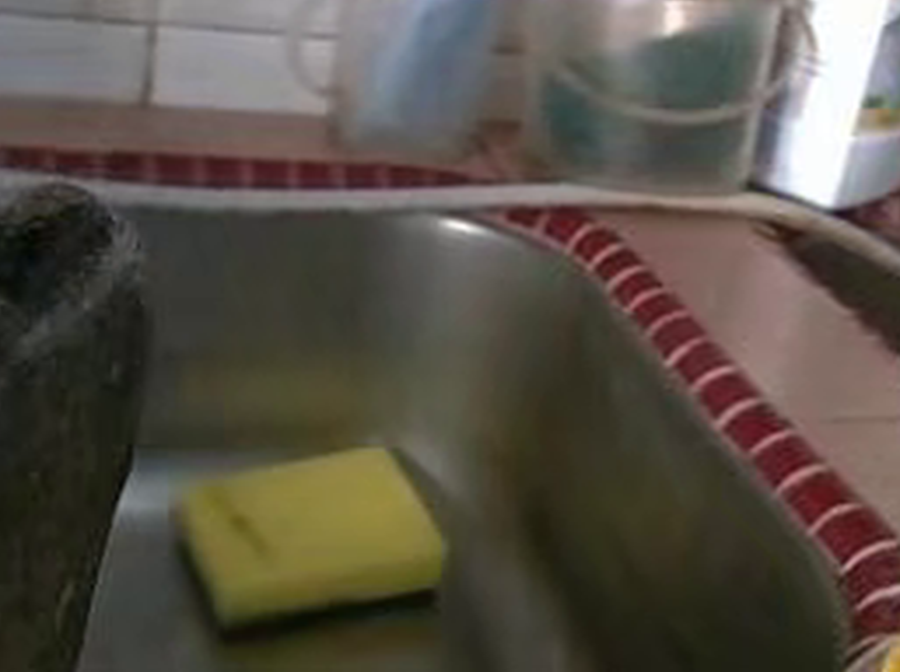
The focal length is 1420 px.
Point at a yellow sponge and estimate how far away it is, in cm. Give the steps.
Pixel: (334, 530)
Endpoints: (194, 561), (424, 514)
Apparent size = √((424 - 194)² + (561 - 514)²) = 235 px
True size ≈ 9.5 cm
Distance = focal length × true size / apparent size = 1420 × 9.5 / 235 = 57.4 cm
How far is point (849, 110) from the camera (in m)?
0.61
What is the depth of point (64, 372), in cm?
8.1
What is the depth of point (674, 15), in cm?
55.6
